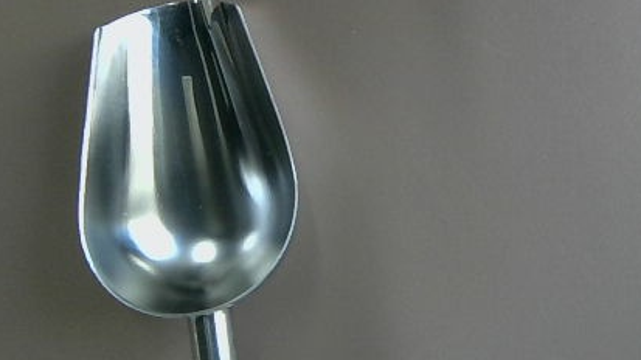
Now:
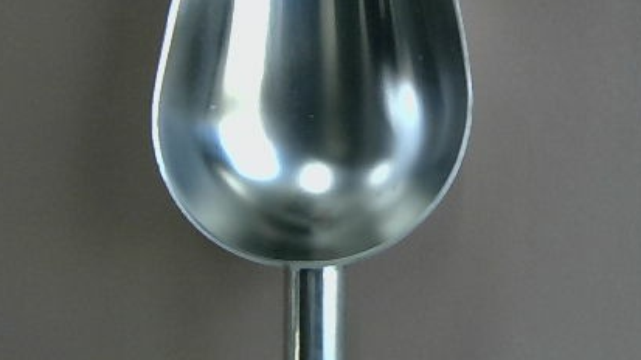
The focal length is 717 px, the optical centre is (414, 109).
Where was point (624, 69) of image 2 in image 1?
[415, 135]
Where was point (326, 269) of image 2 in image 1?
[216, 313]
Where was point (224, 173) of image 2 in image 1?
[136, 259]
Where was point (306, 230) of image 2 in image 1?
[201, 290]
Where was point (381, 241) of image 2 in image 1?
[250, 287]
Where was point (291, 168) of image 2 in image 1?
[185, 247]
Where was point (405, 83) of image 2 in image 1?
[255, 174]
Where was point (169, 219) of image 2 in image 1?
[106, 303]
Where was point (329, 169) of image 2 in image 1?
[214, 244]
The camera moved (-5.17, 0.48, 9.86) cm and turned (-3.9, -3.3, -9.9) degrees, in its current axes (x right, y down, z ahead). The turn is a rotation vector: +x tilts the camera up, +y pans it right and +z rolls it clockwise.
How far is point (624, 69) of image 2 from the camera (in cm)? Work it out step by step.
Match in image 1: (415, 135)
Lens distortion: small
With the camera's turn undone = (415, 135) rotated by (3.9, 3.3, 9.9) degrees = (456, 90)
Parallax in x = 456 − 624 = -168 px
Pixels from centre = 456 − 414 = 42 px
Depth = (focal length × move right − pixels from centre × move ahead) / parallax = (717 × (-5.17) − 42 × 9.86) / (-168) = (-3706.89 − 414.12) / (-168) = -4121.01 / (-168) = 24.5 cm
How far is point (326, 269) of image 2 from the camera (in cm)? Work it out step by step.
Match in image 1: (216, 313)
Lens distortion: small
With the camera's turn undone = (216, 313) rotated by (3.9, 3.3, 9.9) degrees = (235, 227)
Parallax in x = 235 − 326 = -91 px
Pixels from centre = 235 − 414 = -179 px
Depth = (focal length × move right − pixels from centre × move ahead) / parallax = (717 × (-5.17) − (-179) × 9.86) / (-91) = (-3706.89 − (-1764.94)) / (-91) = -1941.95 / (-91) = 21.3 cm
